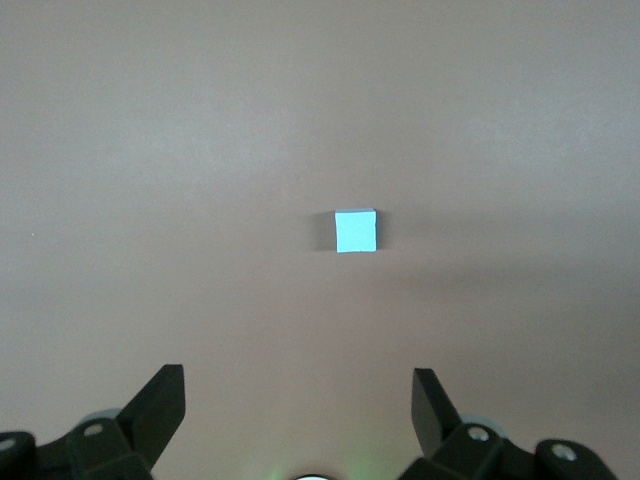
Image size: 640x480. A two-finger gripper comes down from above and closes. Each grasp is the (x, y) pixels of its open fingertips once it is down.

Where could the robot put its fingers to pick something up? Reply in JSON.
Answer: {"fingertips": [[330, 230], [379, 228]]}

